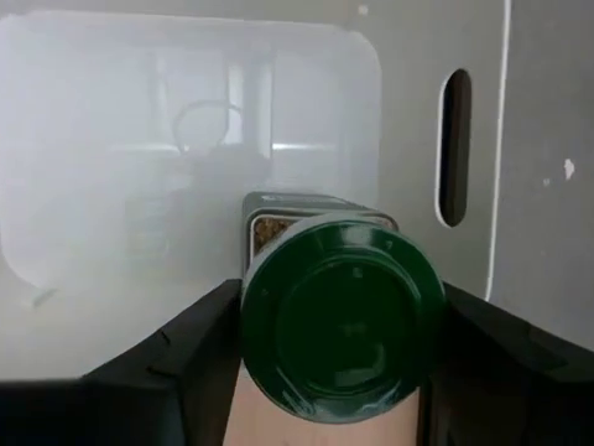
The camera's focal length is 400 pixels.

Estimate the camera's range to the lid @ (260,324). Approx. 83 mm
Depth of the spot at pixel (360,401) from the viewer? Approx. 85 mm
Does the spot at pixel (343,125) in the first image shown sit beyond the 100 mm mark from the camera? Yep
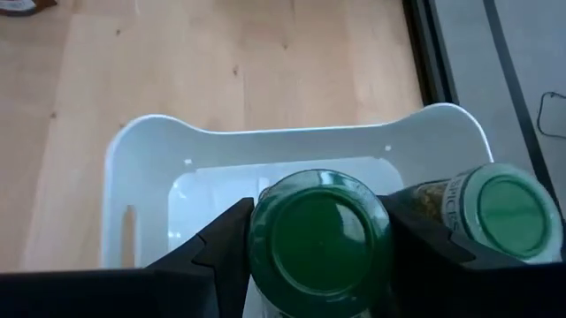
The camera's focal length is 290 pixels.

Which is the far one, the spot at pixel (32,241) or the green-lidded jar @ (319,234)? The spot at pixel (32,241)
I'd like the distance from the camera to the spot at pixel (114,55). Approx. 229 mm
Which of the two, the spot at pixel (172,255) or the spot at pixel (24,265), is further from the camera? The spot at pixel (24,265)
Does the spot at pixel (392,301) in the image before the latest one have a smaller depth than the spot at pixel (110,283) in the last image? Nope
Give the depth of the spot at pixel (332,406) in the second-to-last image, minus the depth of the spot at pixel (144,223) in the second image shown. -72 mm
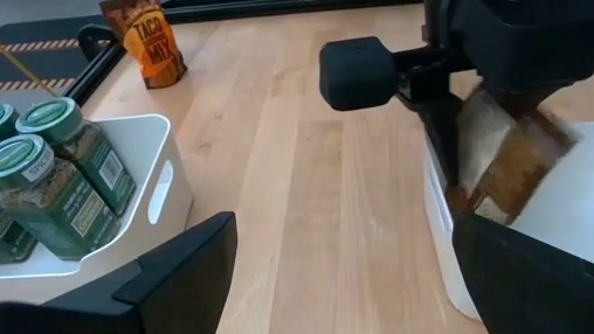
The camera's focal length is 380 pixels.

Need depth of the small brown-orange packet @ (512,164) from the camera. Approx. 203 mm
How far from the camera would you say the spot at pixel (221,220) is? Approx. 98 mm
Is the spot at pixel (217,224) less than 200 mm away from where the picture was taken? Yep
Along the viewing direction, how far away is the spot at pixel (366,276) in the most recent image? Approx. 281 mm
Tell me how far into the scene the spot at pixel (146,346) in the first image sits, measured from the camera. Approx. 67 mm
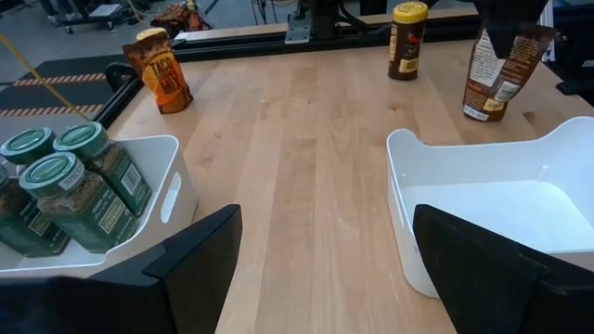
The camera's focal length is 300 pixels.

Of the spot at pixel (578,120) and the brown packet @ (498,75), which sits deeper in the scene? The brown packet @ (498,75)
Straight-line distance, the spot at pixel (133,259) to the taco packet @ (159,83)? Approx. 472 mm
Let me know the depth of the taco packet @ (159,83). Approx. 471 mm
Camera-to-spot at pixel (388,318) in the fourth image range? Approx. 244 mm
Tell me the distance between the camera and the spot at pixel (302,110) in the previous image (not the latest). Approx. 435 mm
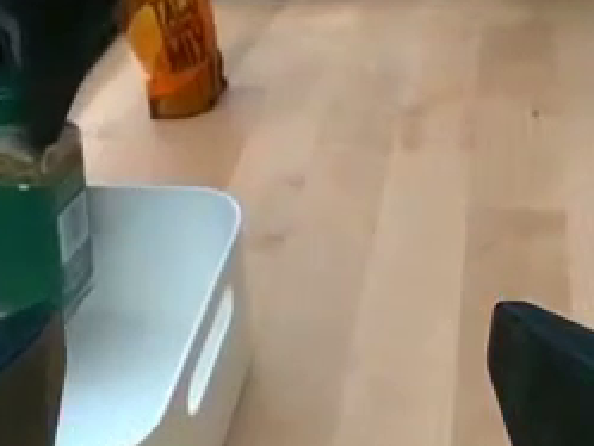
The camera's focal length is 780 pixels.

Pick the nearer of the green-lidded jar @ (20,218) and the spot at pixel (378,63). The green-lidded jar @ (20,218)
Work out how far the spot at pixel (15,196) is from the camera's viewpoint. Approx. 296 mm
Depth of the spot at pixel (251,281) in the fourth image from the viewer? Approx. 280 mm
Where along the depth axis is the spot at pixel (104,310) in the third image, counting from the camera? Approx. 56 mm
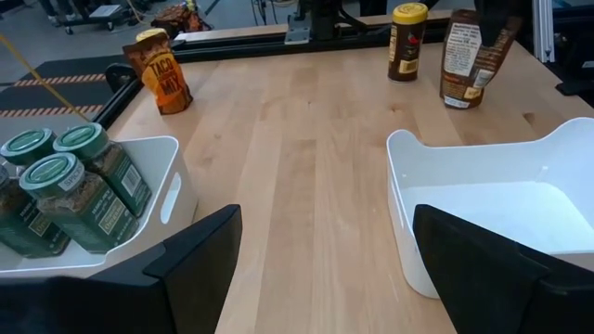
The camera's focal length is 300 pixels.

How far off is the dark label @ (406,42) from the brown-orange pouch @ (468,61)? Approx. 100 mm
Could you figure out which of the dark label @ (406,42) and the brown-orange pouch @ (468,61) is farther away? The dark label
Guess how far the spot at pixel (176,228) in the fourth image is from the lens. Approx. 295 mm
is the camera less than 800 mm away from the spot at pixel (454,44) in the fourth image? Yep
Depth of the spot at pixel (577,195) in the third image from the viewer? Approx. 297 mm
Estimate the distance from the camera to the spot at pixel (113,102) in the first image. Approx. 177 mm
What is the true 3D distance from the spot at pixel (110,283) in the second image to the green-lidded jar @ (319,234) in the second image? Approx. 62 mm
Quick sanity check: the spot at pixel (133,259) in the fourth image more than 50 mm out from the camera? Yep
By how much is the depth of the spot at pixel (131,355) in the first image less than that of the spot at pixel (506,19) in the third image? 88 mm
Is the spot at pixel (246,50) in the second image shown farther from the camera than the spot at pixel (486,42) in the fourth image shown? Nope
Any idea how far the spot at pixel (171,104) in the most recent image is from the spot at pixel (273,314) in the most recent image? Approx. 384 mm
